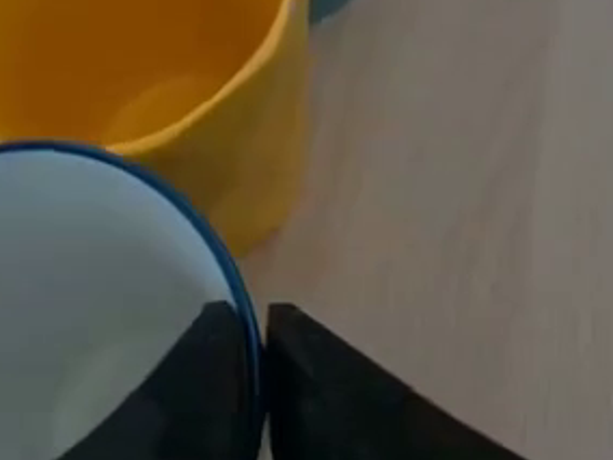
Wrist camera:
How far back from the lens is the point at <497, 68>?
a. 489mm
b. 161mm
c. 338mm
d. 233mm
d
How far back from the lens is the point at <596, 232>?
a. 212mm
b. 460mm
a
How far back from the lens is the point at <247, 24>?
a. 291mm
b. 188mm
b
